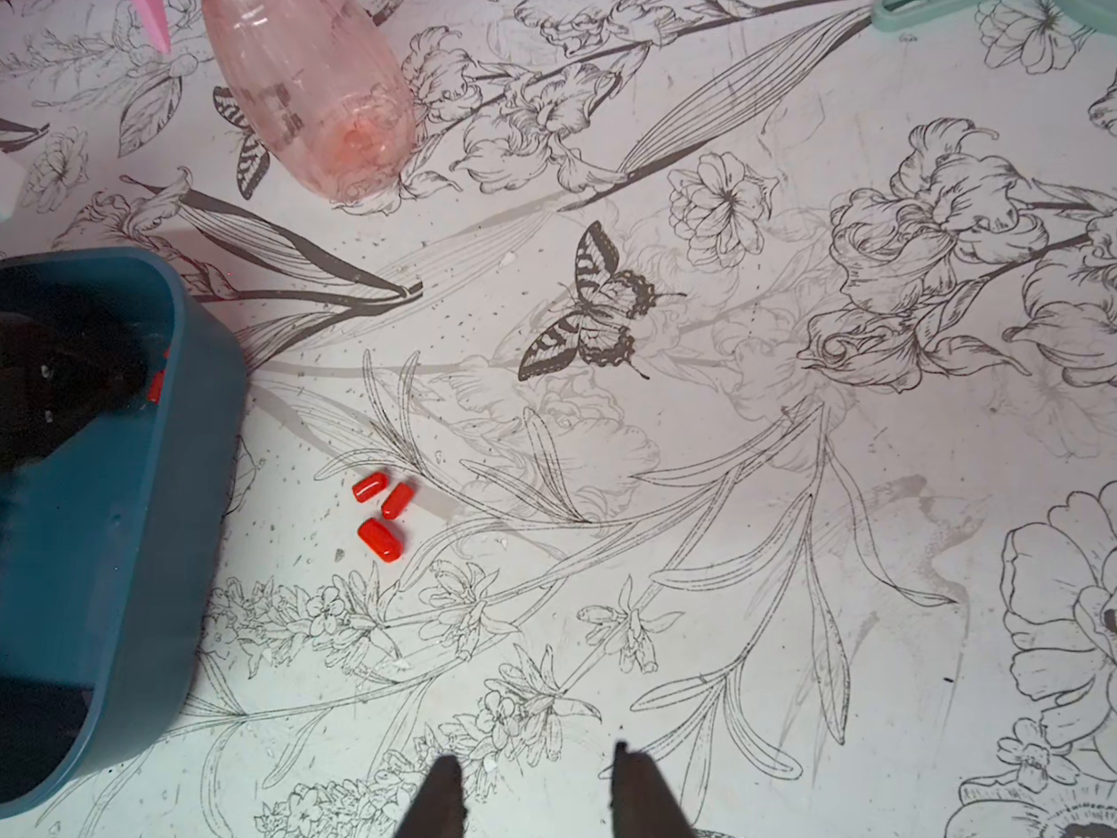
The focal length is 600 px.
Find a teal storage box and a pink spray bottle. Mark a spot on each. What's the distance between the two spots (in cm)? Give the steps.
Teal storage box: pixel (12, 642), depth ≈ 33.6 cm
Pink spray bottle: pixel (308, 63), depth ≈ 29.3 cm
Offset in the image plane ≈ 33.1 cm
Depth offset = 33.6 - 29.3 = 4.3 cm
Total distance = sqrt(offset in the image plane^2 + depth offset^2) = sqrt(33.1^2 + 4.3^2) = 33.4 cm
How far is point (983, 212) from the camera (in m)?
0.283
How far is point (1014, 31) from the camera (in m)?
0.302
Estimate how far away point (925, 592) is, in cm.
24.9
